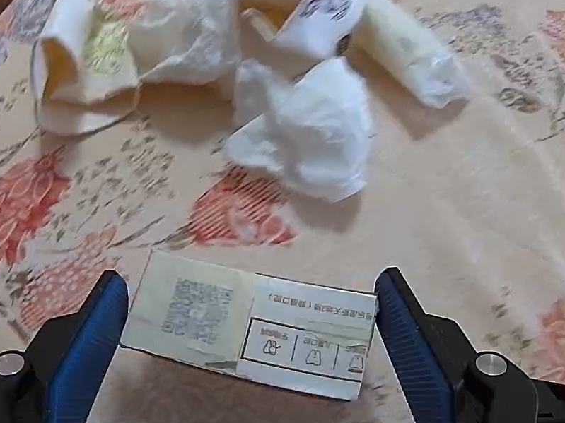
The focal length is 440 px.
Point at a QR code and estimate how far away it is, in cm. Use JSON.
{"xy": [196, 313], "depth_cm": 11.0}
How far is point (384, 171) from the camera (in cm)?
18.1
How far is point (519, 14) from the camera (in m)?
0.269
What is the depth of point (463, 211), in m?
0.166
